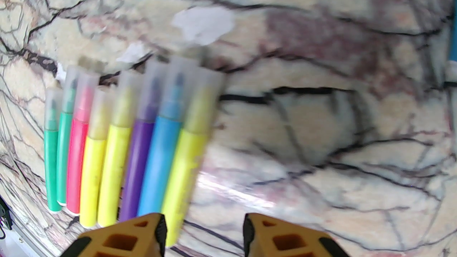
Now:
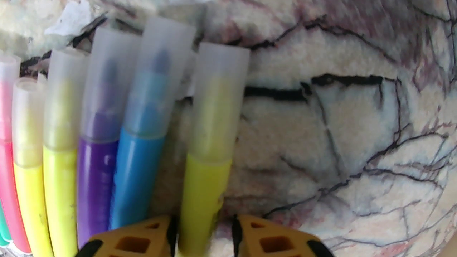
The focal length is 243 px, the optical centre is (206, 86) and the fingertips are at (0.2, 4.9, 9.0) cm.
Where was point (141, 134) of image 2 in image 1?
[168, 117]
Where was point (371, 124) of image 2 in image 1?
[327, 124]
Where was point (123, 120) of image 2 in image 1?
[158, 110]
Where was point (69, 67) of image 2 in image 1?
[131, 80]
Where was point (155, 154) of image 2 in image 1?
[174, 131]
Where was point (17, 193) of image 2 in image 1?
[82, 159]
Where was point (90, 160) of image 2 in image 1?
[139, 132]
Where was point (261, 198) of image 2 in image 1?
[243, 172]
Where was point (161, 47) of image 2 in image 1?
[179, 71]
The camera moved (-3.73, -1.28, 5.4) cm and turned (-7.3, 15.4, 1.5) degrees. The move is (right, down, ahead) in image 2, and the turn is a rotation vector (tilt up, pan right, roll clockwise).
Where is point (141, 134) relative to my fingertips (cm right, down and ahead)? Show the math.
In image 1: (168, 117)
Lens distortion: small
Corrected for the turn = (168, 117) rotated by (7.3, -15.4, -1.5) degrees = (97, 89)
Parallax in y = 89 − 134 = -45 px
Pixels from centre = 89 − 86 = 3 px
Depth = (focal length × move down − pixels from centre × move ahead) ÷ parallax = (243 × (-1.28) − 3 × 5.4) ÷ (-45) = (-311.04 − 16.2) ÷ (-45) = -327.24 ÷ (-45) = 7.3 cm
Right of the camera = (x − centre x) × depth ÷ focal length = (141 − 206) × 7.3 ÷ 243 = -2.0 cm
Down from the camera = (y − centre y) × depth ÷ focal length = (134 − 86) × 7.3 ÷ 243 = 1.4 cm
From the fingertips = (right, down, depth) − fingertips = (-2.0, 1.4, 7.3) − (0.2, 4.9, 9.0) = (-2.2, -3.5, -1.7) cm
Between the fingers? no
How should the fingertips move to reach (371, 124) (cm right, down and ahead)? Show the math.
In image 1: (327, 124)
Lens distortion: too large to triangulate
Estimated depth ≈ 8.3 cm
Right of the camera ≈ 7.1 cm
Down from the camera ≈ 1.6 cm
From the fingertips = (right, down, depth) − fingertips = (7.1, 1.6, 8.3) − (0.2, 4.9, 9.0) = (6.9, -3.3, -0.7) cm
Between the fingers? no
